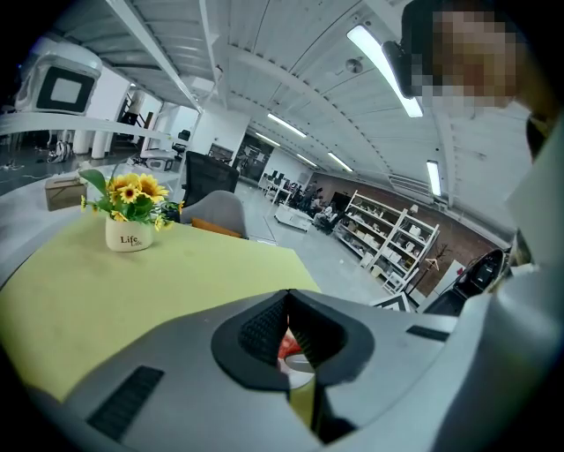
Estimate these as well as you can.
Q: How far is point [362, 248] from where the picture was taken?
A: Estimated at 12.9 feet.
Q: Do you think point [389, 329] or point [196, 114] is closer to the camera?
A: Looks like point [389, 329].
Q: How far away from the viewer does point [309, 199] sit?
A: It's about 16.1 feet away.
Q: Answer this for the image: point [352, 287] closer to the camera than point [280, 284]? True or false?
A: False.
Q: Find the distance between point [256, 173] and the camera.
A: Estimated at 16.1 feet.
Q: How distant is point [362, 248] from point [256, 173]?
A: Estimated: 15.3 feet.
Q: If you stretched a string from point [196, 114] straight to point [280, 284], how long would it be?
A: My estimate is 19.4 feet.
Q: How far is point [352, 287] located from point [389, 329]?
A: Straight line: 8.9 feet.
